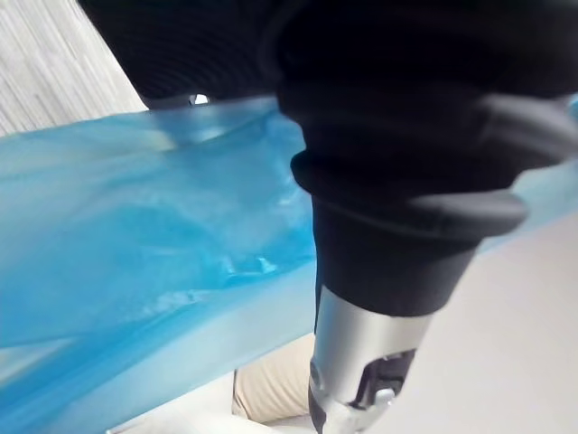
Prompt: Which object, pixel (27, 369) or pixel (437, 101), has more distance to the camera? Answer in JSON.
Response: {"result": "pixel (27, 369)"}

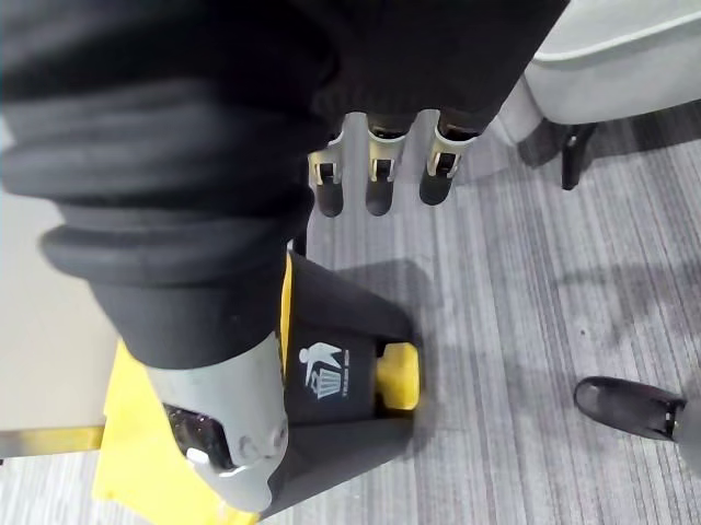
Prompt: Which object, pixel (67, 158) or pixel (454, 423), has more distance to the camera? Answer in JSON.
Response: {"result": "pixel (454, 423)"}

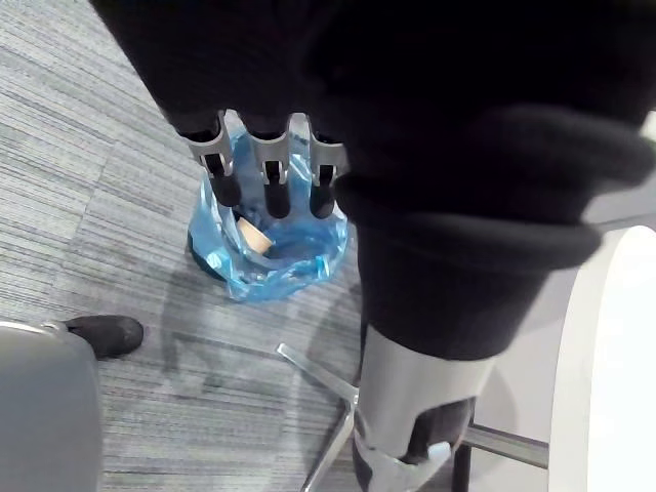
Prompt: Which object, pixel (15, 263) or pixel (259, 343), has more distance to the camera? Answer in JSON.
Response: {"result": "pixel (259, 343)"}

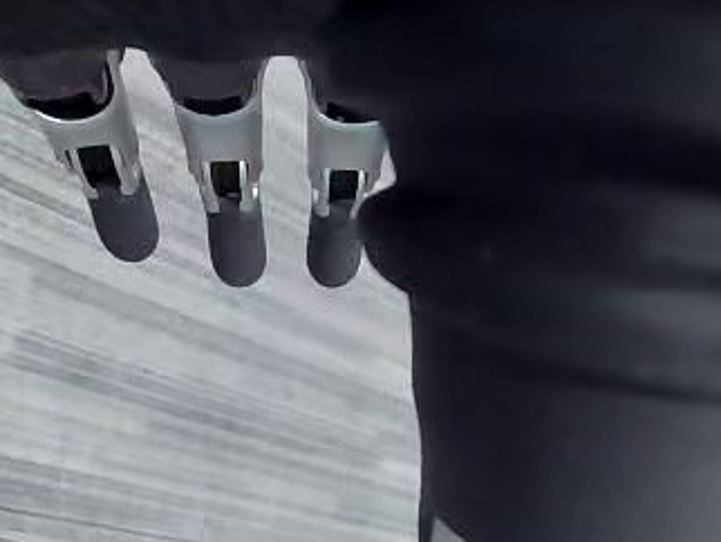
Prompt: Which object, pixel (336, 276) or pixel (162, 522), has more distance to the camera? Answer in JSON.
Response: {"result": "pixel (162, 522)"}

